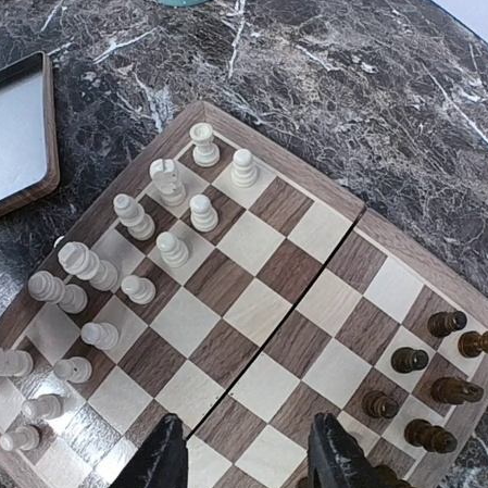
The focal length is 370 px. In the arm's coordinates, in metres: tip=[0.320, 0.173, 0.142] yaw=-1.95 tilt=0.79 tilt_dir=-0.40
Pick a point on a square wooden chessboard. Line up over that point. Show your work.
Square wooden chessboard: at (289, 309)
Where the gripper would land: (246, 400)
Error right in the image ≈ 0.026 m
Error up in the image ≈ 0.052 m
Image right, in the arm's axes = (cos(yaw), sin(yaw)) = (cos(-1.95), sin(-1.95)) = (-0.370, -0.929)
Image up, in the arm's axes = (-sin(yaw), cos(yaw)) = (0.929, -0.370)
Move = error right × image right + error up × image up = 0.026 × (-0.370, -0.929) + 0.052 × (0.929, -0.370) = (0.039, -0.043) m
Target = tip + move = (0.320, 0.173) + (0.039, -0.043) = (0.359, 0.130) m
Length of the move = √(0.039² + (-0.043)²) = 0.058 m
Lined up already (within 0.02 m)? 0.058 ≥ 0.02, so no
